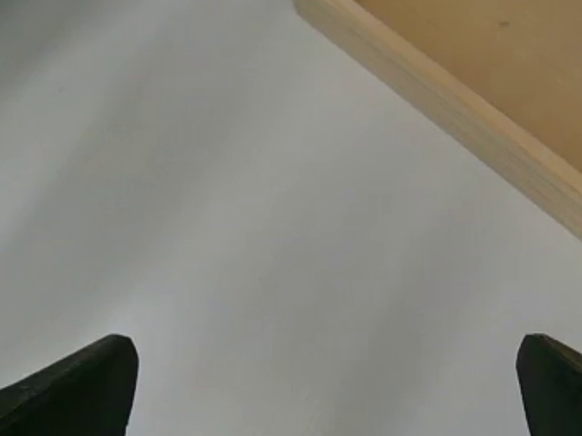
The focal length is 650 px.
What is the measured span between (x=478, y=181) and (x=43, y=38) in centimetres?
41.4

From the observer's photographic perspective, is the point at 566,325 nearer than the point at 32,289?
Yes

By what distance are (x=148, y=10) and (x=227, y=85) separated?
11.7 centimetres

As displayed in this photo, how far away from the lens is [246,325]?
488 millimetres

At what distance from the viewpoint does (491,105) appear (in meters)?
0.473

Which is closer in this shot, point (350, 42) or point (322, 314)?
point (322, 314)

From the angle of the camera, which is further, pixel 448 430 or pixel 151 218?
pixel 151 218

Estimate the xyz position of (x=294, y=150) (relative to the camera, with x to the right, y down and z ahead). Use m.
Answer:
(0.004, -0.055, 0.540)

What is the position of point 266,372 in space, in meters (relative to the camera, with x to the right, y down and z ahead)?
(-0.018, 0.113, 0.472)

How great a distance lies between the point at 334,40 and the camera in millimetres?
571

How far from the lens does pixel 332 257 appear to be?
49.9 centimetres

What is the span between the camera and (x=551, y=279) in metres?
0.468

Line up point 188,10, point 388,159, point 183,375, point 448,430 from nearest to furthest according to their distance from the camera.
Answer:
point 448,430, point 183,375, point 388,159, point 188,10

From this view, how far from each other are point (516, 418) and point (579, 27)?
33.2 cm

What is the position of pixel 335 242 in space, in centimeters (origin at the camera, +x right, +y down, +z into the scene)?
(3.5, 2.0, 50.4)

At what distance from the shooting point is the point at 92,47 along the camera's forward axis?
24.09 inches

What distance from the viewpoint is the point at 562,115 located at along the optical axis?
20.17 inches

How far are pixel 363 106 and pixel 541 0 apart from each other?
0.183 meters

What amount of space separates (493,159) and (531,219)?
5.5 centimetres

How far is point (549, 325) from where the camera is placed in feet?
1.491

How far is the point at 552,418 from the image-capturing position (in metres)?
0.123

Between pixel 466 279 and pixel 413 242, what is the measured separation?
49 millimetres

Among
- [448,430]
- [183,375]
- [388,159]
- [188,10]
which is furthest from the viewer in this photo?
[188,10]
